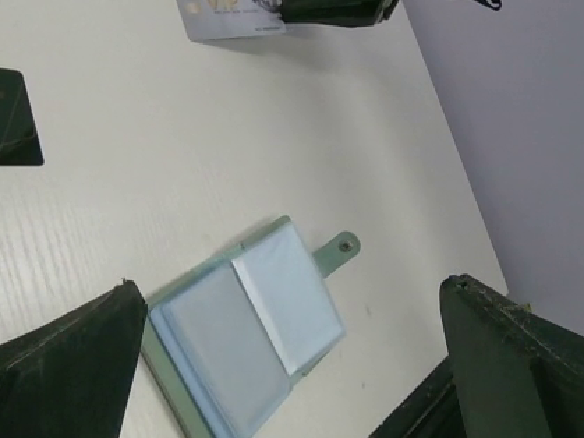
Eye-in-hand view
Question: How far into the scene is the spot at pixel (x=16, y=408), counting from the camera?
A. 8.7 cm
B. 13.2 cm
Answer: A

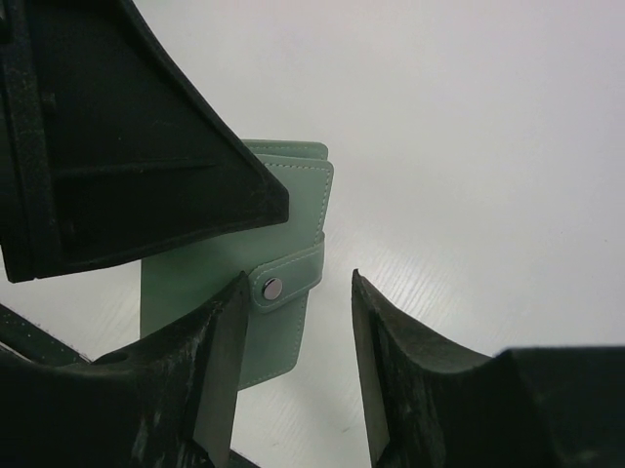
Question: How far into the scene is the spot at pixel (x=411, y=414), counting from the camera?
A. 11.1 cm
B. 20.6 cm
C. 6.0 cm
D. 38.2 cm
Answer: C

